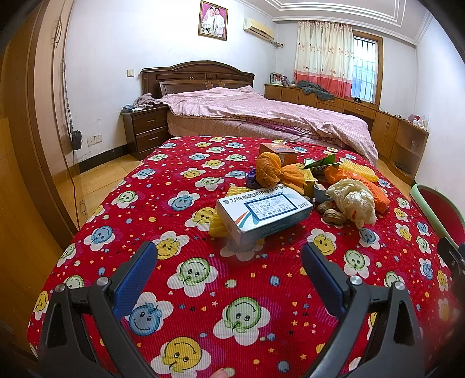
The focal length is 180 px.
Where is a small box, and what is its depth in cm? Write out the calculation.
Location: (288, 156)
Endpoints: (260, 144), (296, 161)
Apparent span = √((296 − 260)² + (161 − 144)²) = 40 px
Physical span ≈ 6.4 cm
Distance = focal length × physical span / apparent span = 180 × 6.4 / 40 = 28.8 cm
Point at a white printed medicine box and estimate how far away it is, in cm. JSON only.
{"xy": [252, 215], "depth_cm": 15.7}
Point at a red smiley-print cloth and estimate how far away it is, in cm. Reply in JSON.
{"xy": [210, 309], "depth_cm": 11.4}
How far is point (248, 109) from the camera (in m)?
1.29
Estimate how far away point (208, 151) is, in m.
0.38
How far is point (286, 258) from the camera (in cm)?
15.3
